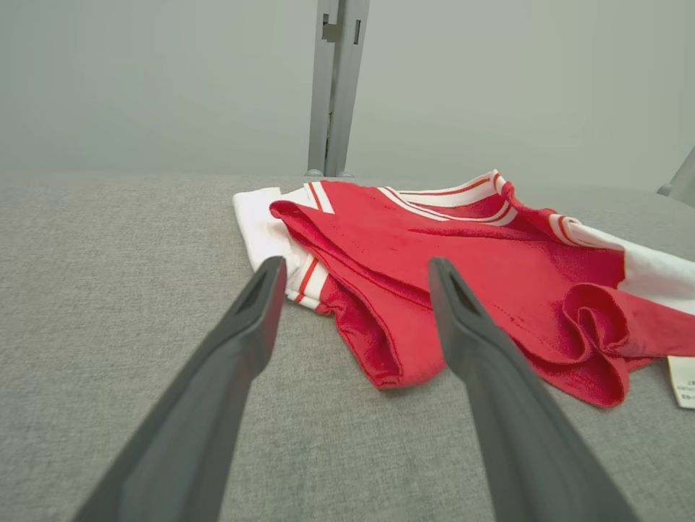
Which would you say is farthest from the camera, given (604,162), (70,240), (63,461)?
(604,162)

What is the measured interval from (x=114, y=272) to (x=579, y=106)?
884 millimetres

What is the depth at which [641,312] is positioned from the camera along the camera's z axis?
8.40 inches

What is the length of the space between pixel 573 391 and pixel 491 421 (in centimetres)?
16.8

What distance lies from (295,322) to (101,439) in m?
0.106

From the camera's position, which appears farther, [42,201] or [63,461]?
[42,201]

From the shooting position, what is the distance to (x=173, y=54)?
500mm

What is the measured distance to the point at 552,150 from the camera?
78.1 cm

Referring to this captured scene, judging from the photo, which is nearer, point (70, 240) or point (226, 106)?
point (70, 240)

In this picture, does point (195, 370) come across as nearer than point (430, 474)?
Yes

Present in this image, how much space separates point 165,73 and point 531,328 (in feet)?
1.924

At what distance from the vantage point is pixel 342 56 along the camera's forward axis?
56.4 cm

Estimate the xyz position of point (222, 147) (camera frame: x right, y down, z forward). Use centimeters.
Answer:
(-21.6, -19.9, 60.7)

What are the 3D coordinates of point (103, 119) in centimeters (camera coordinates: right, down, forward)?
(-37.8, -22.0, 53.0)

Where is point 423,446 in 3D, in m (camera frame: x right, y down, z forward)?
(0.036, 0.087, 0.168)

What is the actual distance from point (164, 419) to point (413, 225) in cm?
24.5

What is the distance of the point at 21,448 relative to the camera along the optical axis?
14.3 cm

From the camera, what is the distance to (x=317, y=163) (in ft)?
2.212

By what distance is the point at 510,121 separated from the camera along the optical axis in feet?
2.326

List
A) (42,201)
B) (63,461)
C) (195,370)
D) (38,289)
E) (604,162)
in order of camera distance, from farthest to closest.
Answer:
1. (604,162)
2. (42,201)
3. (38,289)
4. (63,461)
5. (195,370)

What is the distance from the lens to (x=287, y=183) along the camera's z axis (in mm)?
368

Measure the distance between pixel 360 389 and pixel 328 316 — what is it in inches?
1.99

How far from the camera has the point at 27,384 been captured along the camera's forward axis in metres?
0.163
